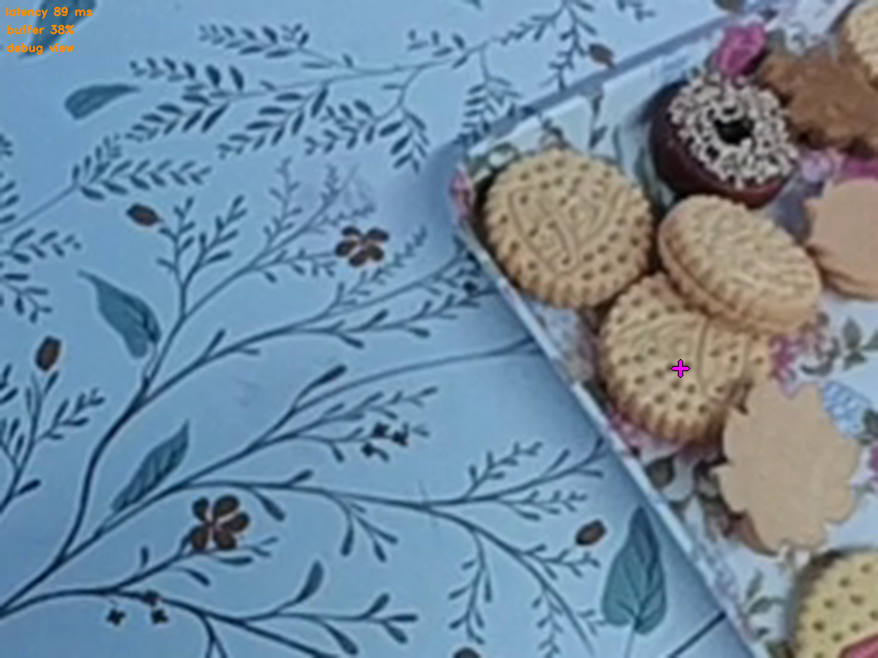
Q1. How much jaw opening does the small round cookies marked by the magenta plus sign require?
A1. About 41 mm.

